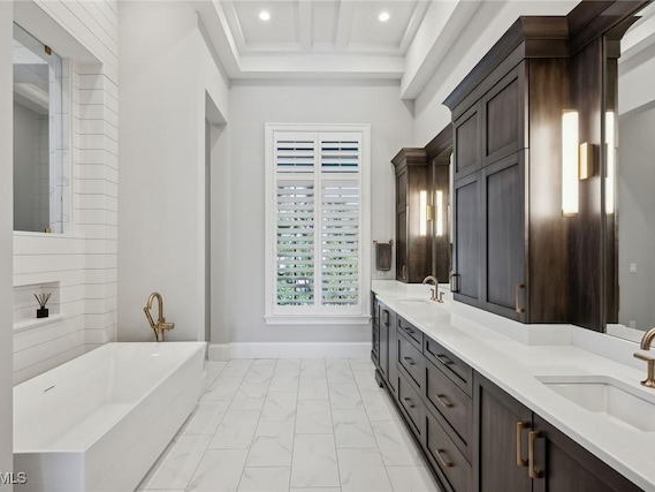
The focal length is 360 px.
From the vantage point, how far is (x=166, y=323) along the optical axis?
9.92ft

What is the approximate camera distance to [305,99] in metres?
4.46

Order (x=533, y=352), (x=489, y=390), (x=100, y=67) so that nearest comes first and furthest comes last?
1. (x=489, y=390)
2. (x=533, y=352)
3. (x=100, y=67)

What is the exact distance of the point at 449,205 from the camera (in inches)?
137

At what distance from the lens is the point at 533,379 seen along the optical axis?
1.33 m

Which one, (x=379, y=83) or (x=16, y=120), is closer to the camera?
(x=16, y=120)

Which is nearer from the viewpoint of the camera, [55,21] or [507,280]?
[507,280]

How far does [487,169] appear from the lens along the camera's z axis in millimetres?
2125

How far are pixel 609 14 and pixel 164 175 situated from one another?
10.0ft

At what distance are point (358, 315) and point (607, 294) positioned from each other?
3.03 meters

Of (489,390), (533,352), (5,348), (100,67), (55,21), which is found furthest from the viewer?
(100,67)

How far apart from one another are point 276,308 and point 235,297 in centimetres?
53

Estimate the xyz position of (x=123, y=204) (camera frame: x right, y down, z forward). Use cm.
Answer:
(-177, -36, 307)

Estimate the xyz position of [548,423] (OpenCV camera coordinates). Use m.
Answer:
(0.66, 0.53, 1.10)

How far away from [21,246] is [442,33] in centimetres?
353

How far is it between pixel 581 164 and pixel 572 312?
71 centimetres

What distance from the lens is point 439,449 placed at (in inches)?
77.4

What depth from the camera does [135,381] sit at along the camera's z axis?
2.61 meters

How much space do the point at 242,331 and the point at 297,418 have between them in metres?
1.79

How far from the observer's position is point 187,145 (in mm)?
3092

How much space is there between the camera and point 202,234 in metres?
3.24

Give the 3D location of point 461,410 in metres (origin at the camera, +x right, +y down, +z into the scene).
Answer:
(0.61, 0.76, 1.69)

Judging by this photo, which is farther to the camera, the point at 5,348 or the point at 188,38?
the point at 188,38
